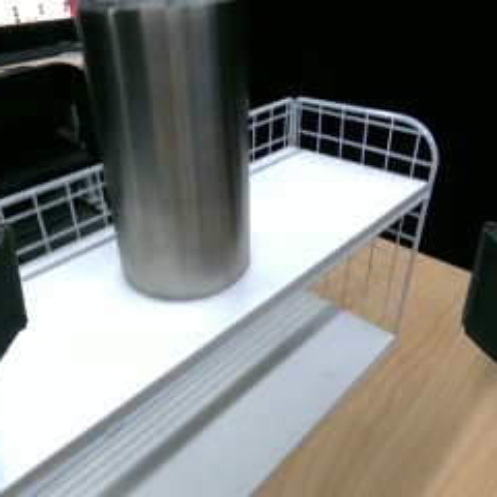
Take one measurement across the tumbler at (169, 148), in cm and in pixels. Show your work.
Physical size ~ 8.2 cm
Endpoints: (99, 152), (248, 144)
Size in pixels = sqrt((248 - 99)**2 + (152 - 144)**2) = 149 px
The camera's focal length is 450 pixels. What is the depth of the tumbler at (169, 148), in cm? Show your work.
Distance from the camera = focal length * physical size / size in pixels = 450 * 8.2 / 149 = 24.8 cm
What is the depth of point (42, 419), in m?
0.21
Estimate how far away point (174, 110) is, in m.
0.22
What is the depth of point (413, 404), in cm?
43.1
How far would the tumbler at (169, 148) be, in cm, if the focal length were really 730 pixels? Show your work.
Distance from the camera = focal length * physical size / size in pixels = 730 * 8.2 / 149 = 40.2 cm
